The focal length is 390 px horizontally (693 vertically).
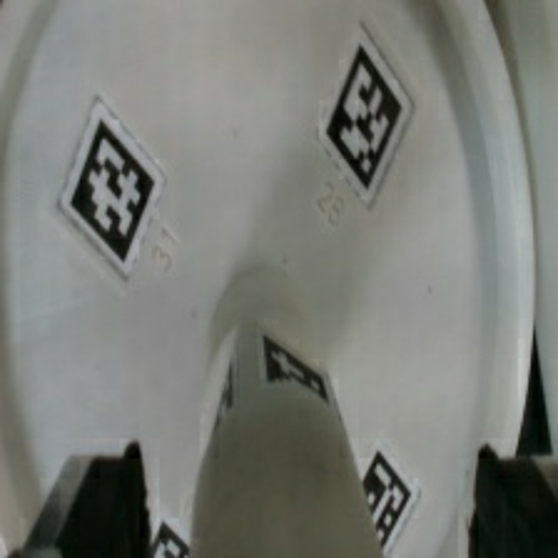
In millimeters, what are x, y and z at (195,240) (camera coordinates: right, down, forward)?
(-31, -7, 138)

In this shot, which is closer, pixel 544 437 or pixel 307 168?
pixel 307 168

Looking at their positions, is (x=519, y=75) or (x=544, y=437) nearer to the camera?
(x=519, y=75)

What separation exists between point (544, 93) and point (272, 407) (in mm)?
112

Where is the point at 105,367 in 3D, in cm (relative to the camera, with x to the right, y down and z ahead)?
(-6.3, 1.9, 14.1)

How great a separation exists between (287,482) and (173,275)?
0.265 ft

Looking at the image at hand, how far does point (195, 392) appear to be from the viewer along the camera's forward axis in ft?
0.485

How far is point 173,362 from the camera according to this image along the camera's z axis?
0.475 ft

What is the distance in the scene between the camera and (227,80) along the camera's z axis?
0.430 ft

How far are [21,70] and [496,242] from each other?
0.165 metres

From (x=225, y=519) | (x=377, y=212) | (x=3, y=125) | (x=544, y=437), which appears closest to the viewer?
(x=225, y=519)

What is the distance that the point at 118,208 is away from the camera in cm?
13.3

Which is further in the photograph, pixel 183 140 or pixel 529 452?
pixel 529 452

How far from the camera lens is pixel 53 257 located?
13.2 cm

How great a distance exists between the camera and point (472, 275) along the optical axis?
0.506 ft

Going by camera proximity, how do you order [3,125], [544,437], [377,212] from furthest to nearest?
[544,437] > [377,212] > [3,125]

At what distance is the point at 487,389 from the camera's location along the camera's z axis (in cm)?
16.2

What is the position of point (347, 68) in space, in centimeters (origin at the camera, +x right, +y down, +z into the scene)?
(2.2, -4.0, 13.5)

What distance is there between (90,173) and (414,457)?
13.7 cm

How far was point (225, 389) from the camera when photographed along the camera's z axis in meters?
0.109

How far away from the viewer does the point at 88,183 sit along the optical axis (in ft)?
0.427

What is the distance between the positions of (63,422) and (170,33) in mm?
86
